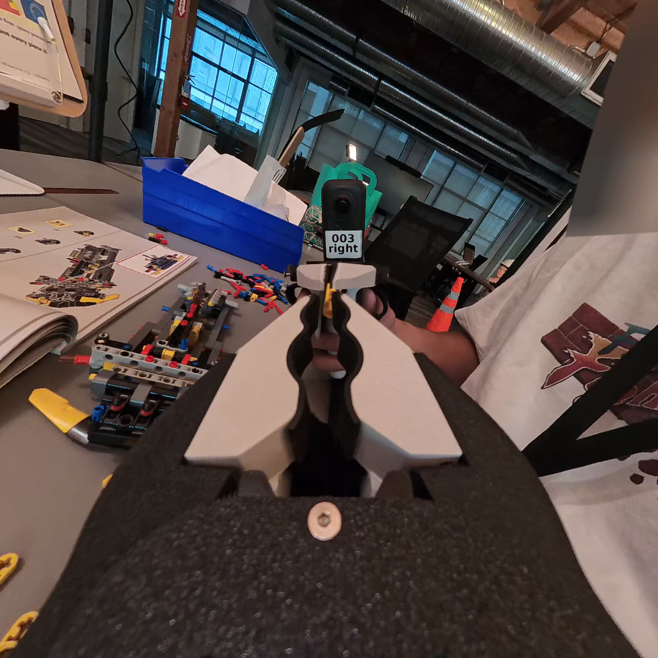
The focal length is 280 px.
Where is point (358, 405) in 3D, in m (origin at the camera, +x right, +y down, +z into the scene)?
(0.008, 0.021, 0.077)

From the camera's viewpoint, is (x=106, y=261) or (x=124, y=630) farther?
(x=106, y=261)

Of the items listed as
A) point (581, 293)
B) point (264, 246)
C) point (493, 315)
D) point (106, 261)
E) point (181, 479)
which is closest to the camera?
point (181, 479)

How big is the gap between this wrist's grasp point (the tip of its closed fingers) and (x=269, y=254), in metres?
0.43

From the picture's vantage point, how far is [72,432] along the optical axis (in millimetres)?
167

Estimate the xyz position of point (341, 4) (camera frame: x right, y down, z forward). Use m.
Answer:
(0.194, -4.896, 4.167)

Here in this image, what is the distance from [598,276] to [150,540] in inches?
14.01

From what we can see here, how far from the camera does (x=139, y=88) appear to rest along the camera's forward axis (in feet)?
14.61

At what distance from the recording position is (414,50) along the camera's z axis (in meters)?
4.26

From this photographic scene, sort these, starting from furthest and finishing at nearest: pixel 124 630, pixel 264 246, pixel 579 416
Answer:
pixel 264 246
pixel 579 416
pixel 124 630

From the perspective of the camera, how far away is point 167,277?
1.198ft

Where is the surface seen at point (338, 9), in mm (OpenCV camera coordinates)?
(149, -4880, 4211)

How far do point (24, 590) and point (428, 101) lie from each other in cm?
664.9

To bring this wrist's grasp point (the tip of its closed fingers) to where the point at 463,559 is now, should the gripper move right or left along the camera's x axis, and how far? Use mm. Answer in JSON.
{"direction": "right", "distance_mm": 22}

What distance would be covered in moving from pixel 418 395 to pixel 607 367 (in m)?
0.24

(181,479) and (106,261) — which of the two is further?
(106,261)

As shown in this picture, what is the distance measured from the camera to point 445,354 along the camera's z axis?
1.295ft

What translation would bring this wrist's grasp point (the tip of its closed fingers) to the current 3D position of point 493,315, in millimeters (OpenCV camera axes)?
(234, -5, 240)

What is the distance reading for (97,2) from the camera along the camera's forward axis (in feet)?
11.52

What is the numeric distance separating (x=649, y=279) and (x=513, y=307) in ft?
0.45

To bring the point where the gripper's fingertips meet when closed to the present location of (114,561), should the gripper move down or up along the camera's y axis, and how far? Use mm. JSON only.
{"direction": "down", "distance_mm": 55}

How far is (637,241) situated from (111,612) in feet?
1.22

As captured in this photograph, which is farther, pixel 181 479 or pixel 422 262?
pixel 422 262

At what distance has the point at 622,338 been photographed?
215 mm

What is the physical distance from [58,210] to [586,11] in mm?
4744

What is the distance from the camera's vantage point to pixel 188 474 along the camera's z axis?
6.1 centimetres

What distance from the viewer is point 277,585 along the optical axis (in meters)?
0.04
